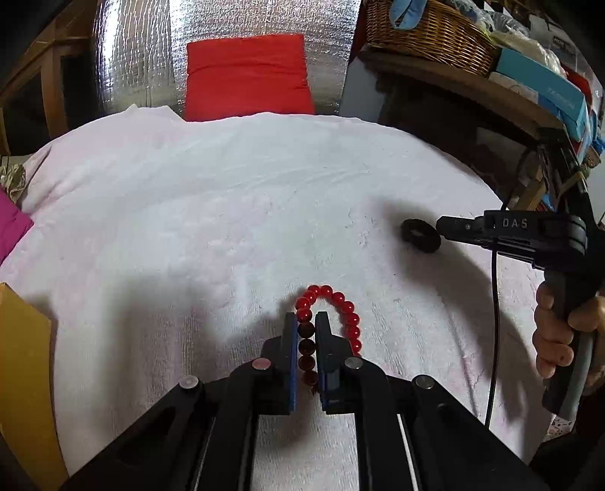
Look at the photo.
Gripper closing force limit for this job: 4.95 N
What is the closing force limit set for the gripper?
4.95 N
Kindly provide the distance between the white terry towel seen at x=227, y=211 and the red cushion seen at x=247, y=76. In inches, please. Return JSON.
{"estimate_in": 23.6}
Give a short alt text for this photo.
Black gripper jaws at a string of red beads on a white cloth.
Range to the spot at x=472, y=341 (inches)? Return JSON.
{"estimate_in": 5.7}
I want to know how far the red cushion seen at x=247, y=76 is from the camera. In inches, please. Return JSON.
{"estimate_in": 20.6}
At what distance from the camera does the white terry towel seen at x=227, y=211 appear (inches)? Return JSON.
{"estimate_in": 8.3}
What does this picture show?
A black two-fingered gripper is at a loop of red beads on a white cloth, with a red cushion behind and a hand holding another black device on the right.
